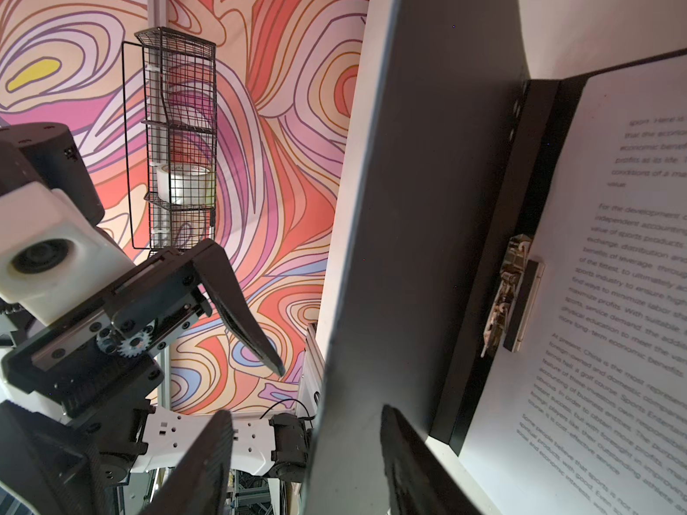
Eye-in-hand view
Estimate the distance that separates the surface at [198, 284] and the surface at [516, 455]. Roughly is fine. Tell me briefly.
It's about 26 centimetres.
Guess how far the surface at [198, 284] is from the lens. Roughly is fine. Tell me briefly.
I'd estimate 17 centimetres.
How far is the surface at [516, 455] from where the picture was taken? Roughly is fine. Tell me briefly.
The surface at [516, 455] sits about 24 centimetres away.
